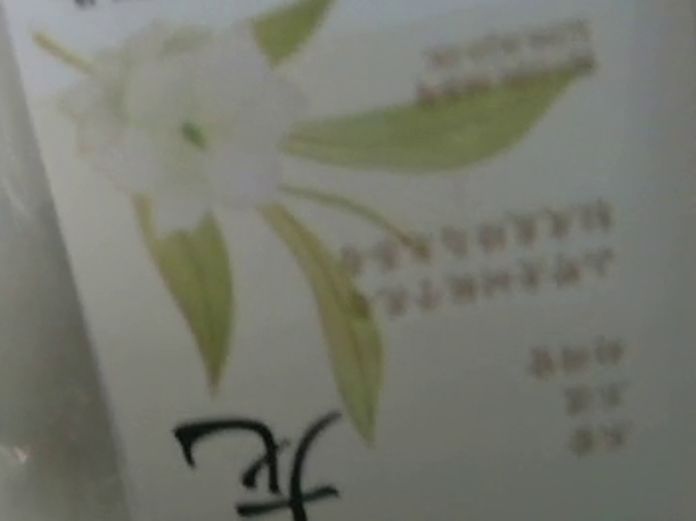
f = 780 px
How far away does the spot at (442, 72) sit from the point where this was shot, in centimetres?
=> Looking through the camera, the spot at (442, 72) is about 4.8 centimetres away.
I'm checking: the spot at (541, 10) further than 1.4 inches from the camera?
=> Yes
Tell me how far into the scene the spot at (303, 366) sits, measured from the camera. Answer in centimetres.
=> The distance between the lens and the spot at (303, 366) is 5.2 centimetres.
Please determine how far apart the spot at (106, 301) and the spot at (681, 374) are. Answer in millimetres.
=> As the crow flies, the spot at (106, 301) to the spot at (681, 374) is 38 millimetres.
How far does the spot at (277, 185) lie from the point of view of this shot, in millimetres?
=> The spot at (277, 185) lies at roughly 49 millimetres from the camera.
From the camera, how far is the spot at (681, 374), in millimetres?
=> From the viewpoint of this photo, the spot at (681, 374) is 54 millimetres away.
